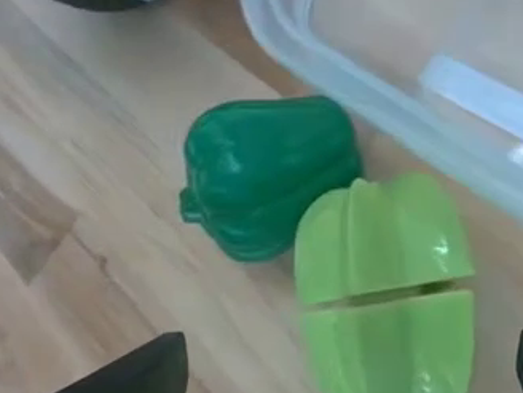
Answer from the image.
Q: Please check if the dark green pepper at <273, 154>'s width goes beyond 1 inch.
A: yes
